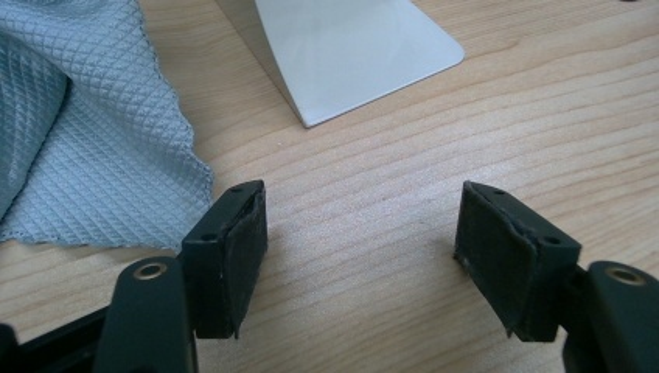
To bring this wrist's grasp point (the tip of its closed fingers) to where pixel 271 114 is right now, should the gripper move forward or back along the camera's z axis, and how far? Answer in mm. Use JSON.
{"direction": "forward", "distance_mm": 21}

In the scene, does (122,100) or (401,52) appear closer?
(122,100)

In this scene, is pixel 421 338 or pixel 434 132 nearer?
pixel 421 338

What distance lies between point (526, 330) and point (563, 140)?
9.0 centimetres

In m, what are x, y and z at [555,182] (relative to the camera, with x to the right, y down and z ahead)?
(0.079, -0.001, 0.117)

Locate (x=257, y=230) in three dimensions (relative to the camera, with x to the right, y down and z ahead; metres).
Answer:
(-0.018, 0.011, 0.084)

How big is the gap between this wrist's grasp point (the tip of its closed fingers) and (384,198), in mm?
9

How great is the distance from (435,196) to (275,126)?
6.5 centimetres

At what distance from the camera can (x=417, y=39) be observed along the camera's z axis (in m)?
0.155

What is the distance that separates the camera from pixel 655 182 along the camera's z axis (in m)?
0.117

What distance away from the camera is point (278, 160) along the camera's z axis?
0.400ft

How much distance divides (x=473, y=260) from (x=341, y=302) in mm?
38

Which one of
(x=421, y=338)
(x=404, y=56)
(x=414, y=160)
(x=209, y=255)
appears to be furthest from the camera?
(x=404, y=56)

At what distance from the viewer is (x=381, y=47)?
0.501ft

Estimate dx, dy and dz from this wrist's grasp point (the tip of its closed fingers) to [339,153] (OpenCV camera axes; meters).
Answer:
(-0.007, -0.019, 0.011)

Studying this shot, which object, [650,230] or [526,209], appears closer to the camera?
[526,209]

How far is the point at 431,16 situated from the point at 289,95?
0.282 ft

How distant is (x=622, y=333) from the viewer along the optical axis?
1.90 inches

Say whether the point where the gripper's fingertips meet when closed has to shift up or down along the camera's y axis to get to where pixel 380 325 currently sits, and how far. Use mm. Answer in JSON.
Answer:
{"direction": "down", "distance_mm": 33}

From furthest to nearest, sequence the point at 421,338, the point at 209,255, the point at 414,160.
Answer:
the point at 414,160, the point at 421,338, the point at 209,255

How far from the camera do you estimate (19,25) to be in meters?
0.094

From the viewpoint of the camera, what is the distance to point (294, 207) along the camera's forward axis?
0.113 metres

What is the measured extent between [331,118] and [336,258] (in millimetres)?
56

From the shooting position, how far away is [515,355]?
0.090 metres

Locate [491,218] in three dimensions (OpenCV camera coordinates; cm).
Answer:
(3.7, 0.7, 7.6)

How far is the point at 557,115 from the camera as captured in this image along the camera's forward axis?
132 mm

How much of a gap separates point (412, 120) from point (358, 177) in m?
0.035
